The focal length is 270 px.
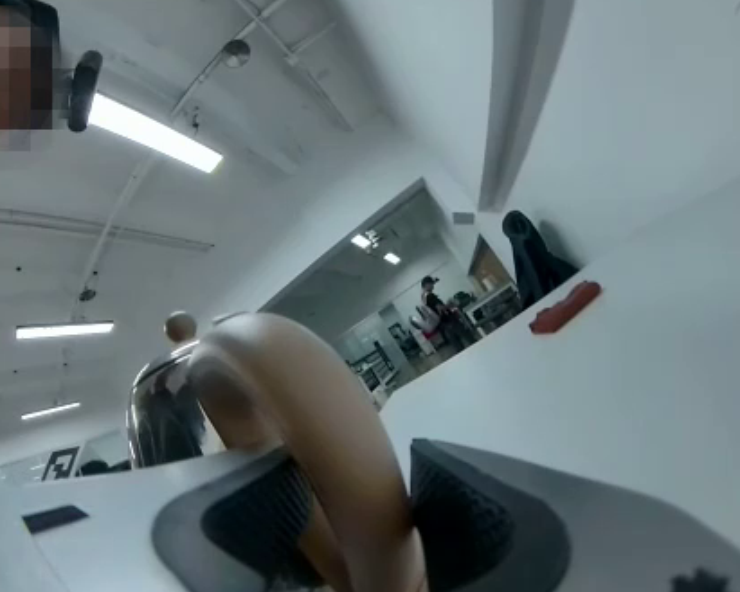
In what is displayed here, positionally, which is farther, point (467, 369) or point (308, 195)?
point (308, 195)

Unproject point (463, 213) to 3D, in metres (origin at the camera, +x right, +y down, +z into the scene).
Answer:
(0.800, -0.709, 2.217)

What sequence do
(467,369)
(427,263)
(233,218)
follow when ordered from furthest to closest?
(427,263) > (233,218) > (467,369)

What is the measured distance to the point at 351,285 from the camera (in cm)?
488.0

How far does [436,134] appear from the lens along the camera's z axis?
1698 millimetres

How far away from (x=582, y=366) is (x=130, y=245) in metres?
3.730

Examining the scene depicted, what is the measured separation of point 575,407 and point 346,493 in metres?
0.220

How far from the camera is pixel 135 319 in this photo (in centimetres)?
351.0

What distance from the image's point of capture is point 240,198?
9.570 feet

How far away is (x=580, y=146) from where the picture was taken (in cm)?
77.9

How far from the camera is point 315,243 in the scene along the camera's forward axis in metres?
2.775

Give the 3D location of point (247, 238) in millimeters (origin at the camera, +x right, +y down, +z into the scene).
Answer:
(-1478, -706, 3086)

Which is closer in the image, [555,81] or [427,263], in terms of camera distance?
[555,81]

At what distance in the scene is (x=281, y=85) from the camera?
1.893 m

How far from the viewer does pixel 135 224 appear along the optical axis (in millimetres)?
2256

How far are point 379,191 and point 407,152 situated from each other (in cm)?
47.8

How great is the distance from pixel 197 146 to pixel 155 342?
11.199 ft
